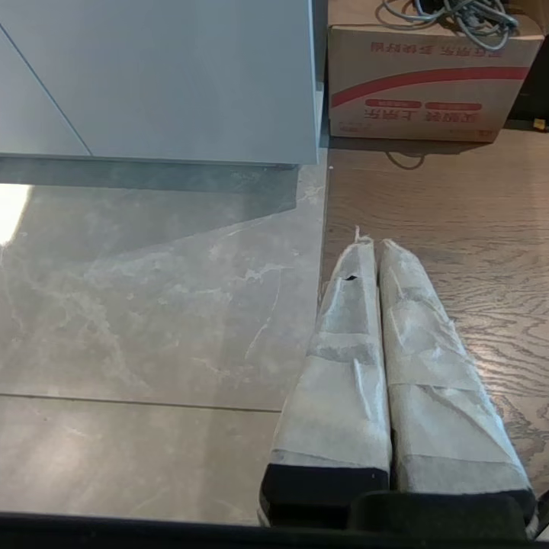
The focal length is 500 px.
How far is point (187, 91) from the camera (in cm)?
62.9
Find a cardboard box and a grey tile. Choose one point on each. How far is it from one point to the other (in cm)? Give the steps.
Cardboard box: pixel (421, 86), depth ~ 78.6 cm
Grey tile: pixel (130, 296), depth ~ 78.8 cm
Offset in the image plane ~ 57.2 cm
Depth offset = 78.8 - 78.6 = 0.2 cm
Distance = sqrt(offset in the image plane**2 + depth offset**2) = sqrt(57.2**2 + 0.2**2) = 57.2 cm
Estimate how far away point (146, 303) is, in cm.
78.3
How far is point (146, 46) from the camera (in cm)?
56.9
